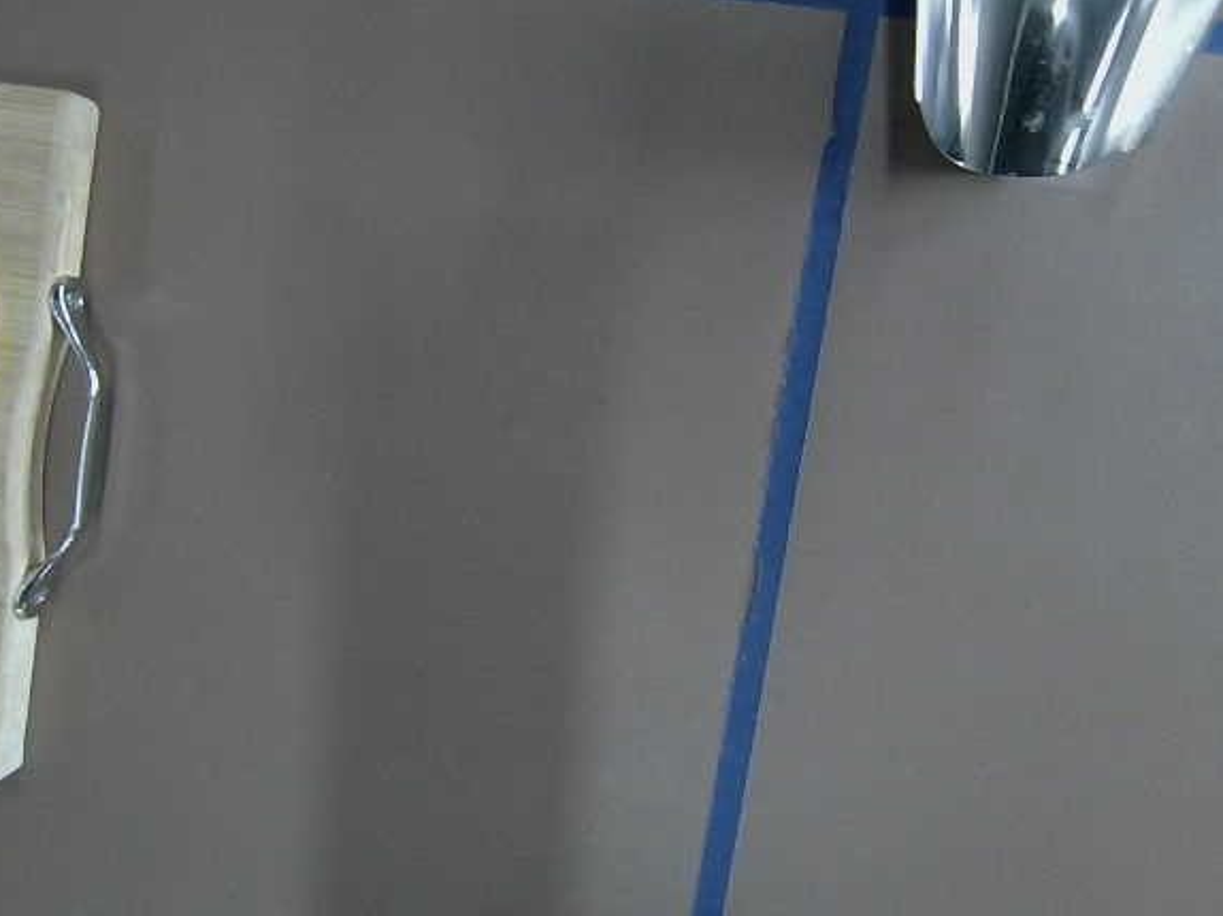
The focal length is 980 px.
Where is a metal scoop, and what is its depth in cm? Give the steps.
Position in the image: (1053, 22)
Edges: (917, 35), (1207, 35)
Apparent size = 1207 − 917 = 290 px
Physical size ≈ 8.3 cm
Distance from the camera = focal length × physical size ÷ apparent size = 980 × 8.3 ÷ 290 = 28.0 cm
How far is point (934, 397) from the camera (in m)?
0.319
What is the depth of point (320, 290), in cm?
33.7
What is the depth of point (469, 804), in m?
0.342
